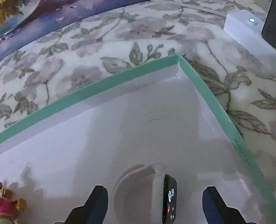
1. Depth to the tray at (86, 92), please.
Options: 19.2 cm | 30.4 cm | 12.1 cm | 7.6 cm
19.2 cm
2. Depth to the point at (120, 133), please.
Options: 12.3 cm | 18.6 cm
18.6 cm
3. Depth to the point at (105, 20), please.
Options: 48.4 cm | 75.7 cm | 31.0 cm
31.0 cm
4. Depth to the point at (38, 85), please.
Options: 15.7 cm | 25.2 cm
25.2 cm
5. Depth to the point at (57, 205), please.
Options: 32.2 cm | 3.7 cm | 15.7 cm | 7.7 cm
15.7 cm
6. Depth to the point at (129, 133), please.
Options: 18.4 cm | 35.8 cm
18.4 cm
